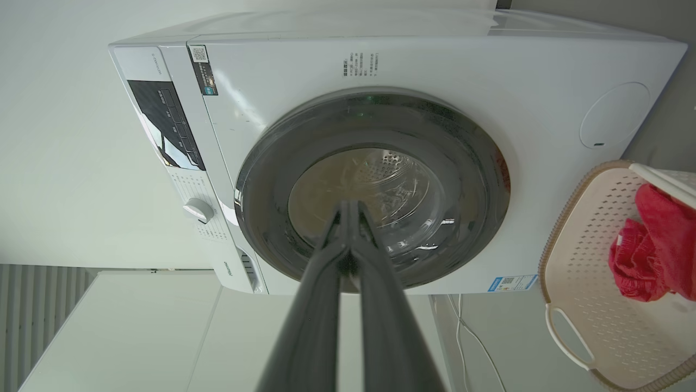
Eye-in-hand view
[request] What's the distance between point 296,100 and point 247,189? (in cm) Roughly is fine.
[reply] 17 centimetres
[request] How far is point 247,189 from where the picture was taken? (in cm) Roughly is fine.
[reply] 45 centimetres
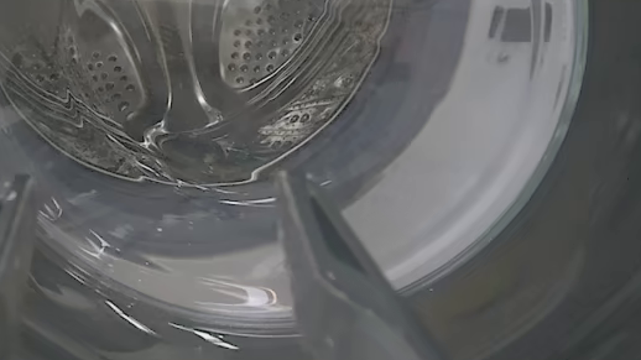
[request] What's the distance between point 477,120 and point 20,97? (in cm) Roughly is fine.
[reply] 31 centimetres
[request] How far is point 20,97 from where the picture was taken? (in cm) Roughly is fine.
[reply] 37 centimetres
